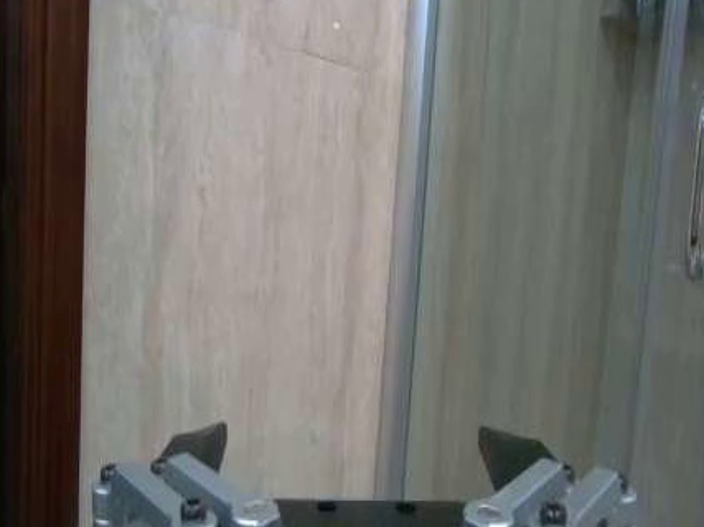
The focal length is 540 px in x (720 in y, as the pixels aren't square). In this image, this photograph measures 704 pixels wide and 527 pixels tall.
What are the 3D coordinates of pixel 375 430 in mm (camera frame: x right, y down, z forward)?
(36, 201, 867)

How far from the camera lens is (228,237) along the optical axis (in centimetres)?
66.5

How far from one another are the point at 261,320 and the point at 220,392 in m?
0.087

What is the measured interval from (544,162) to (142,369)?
0.534 m

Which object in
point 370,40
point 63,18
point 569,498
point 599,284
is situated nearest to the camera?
point 569,498

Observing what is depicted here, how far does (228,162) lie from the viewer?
65.9 cm

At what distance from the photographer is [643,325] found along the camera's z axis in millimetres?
619

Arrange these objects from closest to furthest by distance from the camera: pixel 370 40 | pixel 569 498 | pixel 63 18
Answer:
pixel 569 498 < pixel 63 18 < pixel 370 40

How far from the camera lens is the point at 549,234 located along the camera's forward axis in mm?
701

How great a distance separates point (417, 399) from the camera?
0.848m

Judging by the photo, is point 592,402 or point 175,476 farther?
point 592,402

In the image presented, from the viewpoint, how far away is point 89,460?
0.574 metres

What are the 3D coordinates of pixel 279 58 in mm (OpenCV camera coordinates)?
(-95, -201, 699)

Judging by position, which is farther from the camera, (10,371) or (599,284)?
(599,284)

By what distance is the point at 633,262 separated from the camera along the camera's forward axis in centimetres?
62.7

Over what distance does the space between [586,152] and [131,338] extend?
22.18 inches

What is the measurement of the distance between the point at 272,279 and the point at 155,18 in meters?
0.277

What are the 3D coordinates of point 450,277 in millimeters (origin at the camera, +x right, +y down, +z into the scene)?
(147, 15, 811)

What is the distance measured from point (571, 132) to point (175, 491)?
655mm

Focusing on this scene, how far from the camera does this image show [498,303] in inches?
29.58

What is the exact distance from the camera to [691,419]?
592 millimetres

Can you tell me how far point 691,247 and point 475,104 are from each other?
317mm

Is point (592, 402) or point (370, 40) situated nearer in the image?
point (592, 402)
